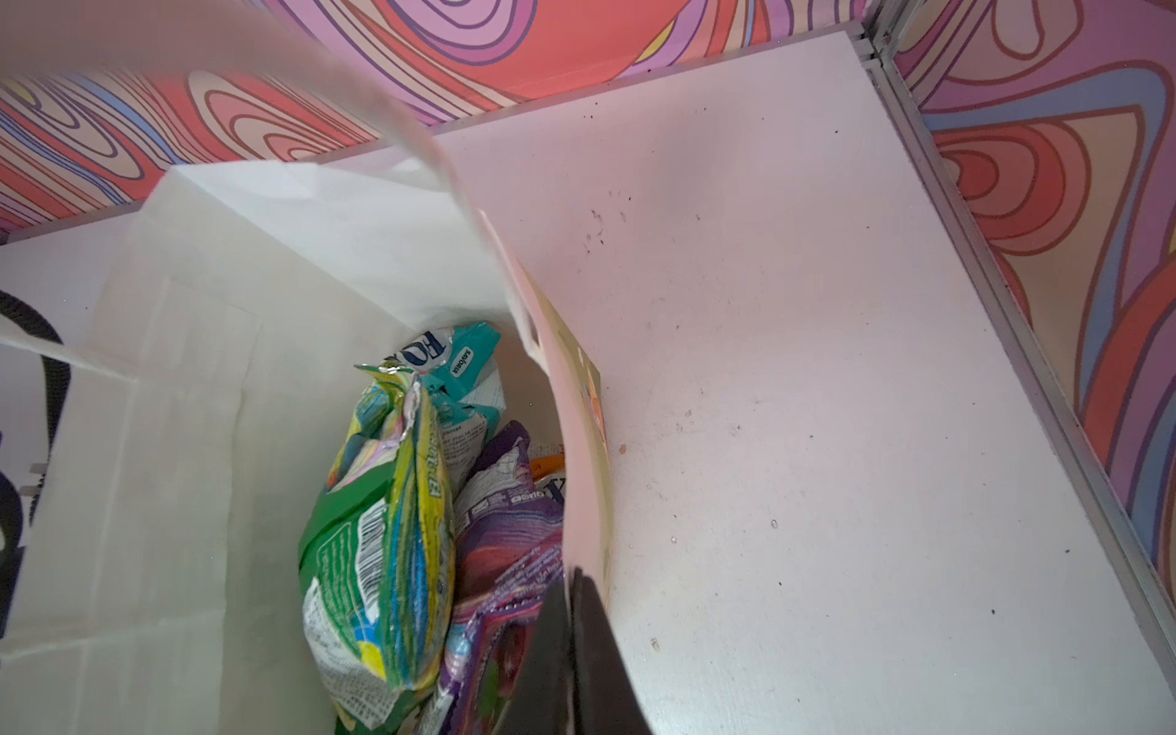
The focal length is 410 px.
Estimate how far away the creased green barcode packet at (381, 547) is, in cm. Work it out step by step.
Actual span ≈ 7.2 cm
Edges: (298, 551), (453, 545)
Apparent span = √((453 - 298)² + (551 - 545)²) = 155 px
Distance from the camera = focal length × actual span / apparent span = 410 × 7.2 / 155 = 19.0 cm
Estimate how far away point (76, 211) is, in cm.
57.1
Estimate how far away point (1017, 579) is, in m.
0.286
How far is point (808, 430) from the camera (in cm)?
33.5
